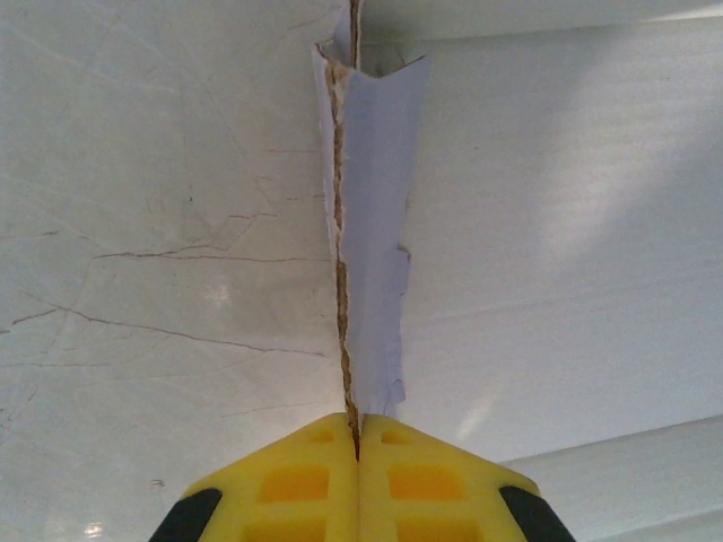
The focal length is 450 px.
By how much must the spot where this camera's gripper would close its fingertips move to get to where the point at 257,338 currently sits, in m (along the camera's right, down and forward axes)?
(-0.024, -0.020, 0.013)

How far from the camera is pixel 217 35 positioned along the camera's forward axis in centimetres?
7.4

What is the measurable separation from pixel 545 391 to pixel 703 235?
0.198 ft

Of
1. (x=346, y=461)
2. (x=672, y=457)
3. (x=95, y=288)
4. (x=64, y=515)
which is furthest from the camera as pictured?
(x=672, y=457)

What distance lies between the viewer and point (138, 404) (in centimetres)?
10.9

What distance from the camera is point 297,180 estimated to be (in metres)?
0.089

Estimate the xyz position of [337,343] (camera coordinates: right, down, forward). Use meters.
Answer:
(-0.004, 0.018, 0.111)

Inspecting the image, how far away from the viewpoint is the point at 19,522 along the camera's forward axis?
4.74 inches

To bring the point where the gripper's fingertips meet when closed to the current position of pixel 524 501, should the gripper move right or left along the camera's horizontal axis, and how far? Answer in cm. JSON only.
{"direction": "right", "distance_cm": 2.2}

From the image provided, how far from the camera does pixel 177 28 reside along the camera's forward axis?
7.3cm

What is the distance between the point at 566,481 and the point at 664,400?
0.153ft

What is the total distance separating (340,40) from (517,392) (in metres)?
0.108

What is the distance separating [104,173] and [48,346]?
0.142ft

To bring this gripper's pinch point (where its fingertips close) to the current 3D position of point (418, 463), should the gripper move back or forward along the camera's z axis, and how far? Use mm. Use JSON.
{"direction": "back", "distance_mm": 22}

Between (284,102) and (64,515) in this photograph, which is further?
(64,515)

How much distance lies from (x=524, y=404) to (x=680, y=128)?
0.279 ft

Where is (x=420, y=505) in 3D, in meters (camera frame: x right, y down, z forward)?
(0.009, 0.031, 0.059)

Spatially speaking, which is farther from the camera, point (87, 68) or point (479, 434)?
point (479, 434)

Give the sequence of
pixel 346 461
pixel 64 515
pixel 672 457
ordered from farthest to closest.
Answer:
pixel 672 457
pixel 64 515
pixel 346 461

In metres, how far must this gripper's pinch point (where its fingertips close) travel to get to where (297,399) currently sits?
0.029

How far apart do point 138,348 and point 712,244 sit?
149mm

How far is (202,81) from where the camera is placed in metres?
0.077

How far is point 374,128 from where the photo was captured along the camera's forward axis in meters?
0.077

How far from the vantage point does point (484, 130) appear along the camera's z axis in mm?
91

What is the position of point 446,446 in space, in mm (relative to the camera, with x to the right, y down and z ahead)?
(16, 30, 75)

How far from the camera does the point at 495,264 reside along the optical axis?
0.108m

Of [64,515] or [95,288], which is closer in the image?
[95,288]
